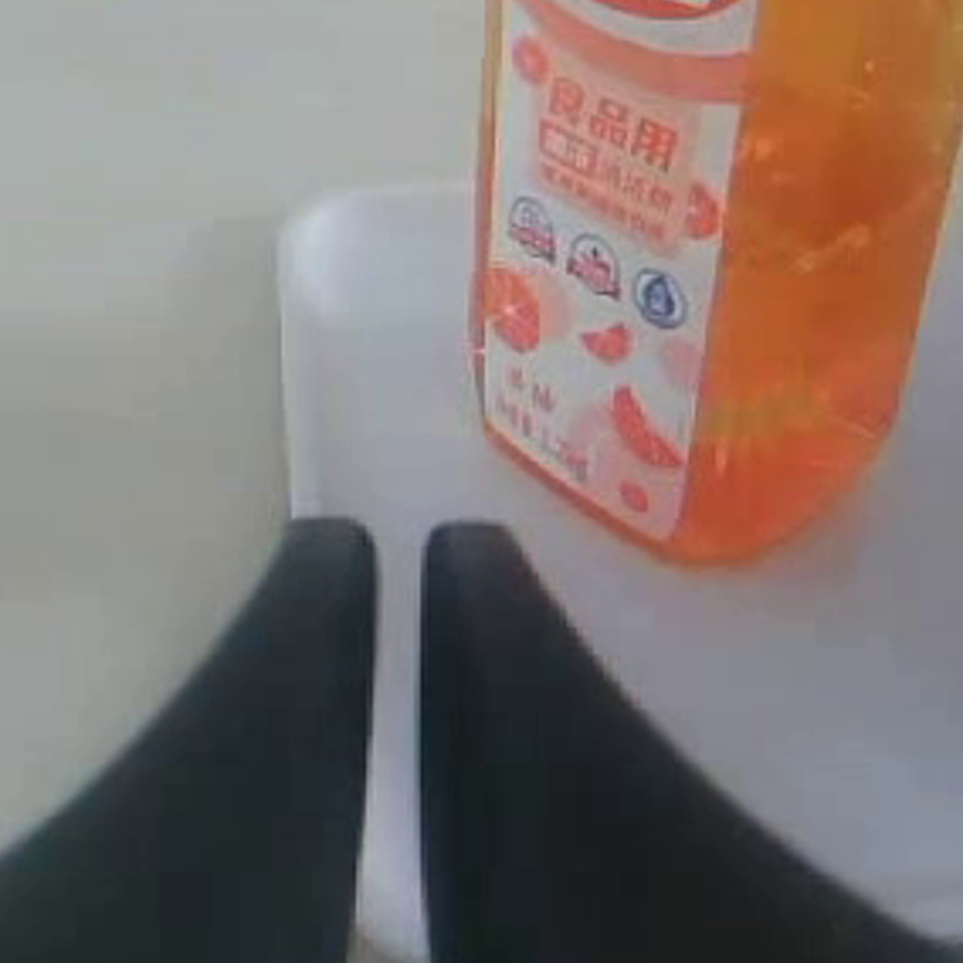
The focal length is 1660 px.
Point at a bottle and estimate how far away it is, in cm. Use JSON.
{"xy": [727, 83], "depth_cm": 31.0}
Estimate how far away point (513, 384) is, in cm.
39.7
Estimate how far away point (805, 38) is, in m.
0.302
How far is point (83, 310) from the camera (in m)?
0.469
